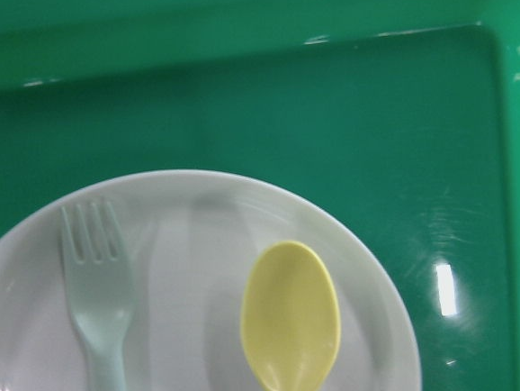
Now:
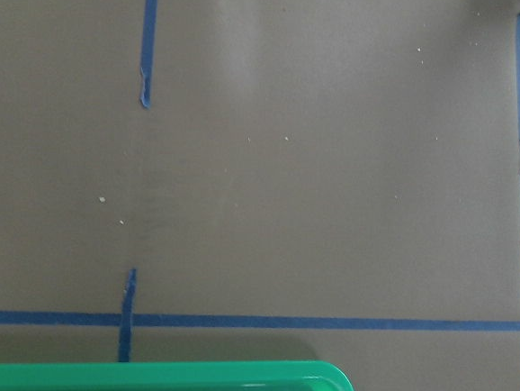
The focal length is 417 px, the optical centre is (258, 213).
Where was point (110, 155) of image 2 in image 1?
out of view
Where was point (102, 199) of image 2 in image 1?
out of view
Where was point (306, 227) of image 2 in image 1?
out of view
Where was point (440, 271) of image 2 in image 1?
out of view
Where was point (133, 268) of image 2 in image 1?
out of view
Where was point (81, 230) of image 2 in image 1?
out of view
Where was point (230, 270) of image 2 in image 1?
out of view
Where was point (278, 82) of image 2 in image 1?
out of view
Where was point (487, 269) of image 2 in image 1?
out of view
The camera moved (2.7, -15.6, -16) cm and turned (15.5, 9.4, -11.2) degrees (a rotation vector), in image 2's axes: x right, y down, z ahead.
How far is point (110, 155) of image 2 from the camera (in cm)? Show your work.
In image 1: out of view, so can't triangulate
Estimated depth ≈ 34.4 cm
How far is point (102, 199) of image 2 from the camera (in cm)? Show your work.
In image 1: out of view, so can't triangulate
Estimated depth ≈ 33.9 cm
